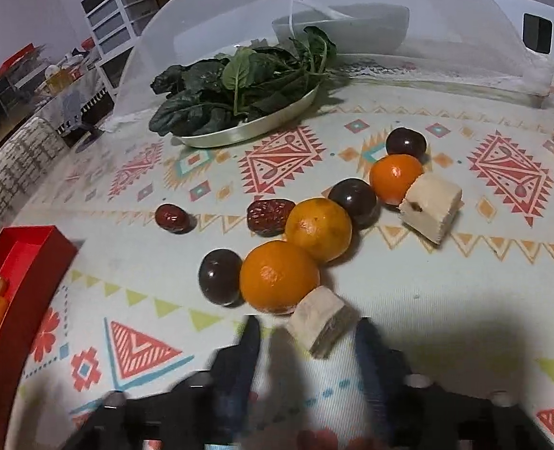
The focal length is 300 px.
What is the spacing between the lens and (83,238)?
0.819 feet

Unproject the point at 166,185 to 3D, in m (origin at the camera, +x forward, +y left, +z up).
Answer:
(0.258, 0.103, 0.038)

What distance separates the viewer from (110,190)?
11.71 inches

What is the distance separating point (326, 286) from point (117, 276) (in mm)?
155

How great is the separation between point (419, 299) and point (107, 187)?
1.100 feet

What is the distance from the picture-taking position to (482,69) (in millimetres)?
221

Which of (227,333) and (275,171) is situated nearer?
(227,333)

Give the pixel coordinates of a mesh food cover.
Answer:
(406, 14)

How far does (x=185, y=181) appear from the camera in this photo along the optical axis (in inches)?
9.90

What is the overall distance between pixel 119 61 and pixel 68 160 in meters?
1.132

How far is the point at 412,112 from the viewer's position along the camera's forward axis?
237 mm

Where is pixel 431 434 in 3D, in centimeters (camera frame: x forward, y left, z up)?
(4.7, -3.4, -4.8)

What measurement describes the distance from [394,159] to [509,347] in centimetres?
11.4

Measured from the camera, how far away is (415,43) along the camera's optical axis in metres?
0.259

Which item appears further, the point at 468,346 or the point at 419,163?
the point at 419,163

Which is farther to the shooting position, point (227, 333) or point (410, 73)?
point (410, 73)

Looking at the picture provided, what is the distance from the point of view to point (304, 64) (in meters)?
0.255

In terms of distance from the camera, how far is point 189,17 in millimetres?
398
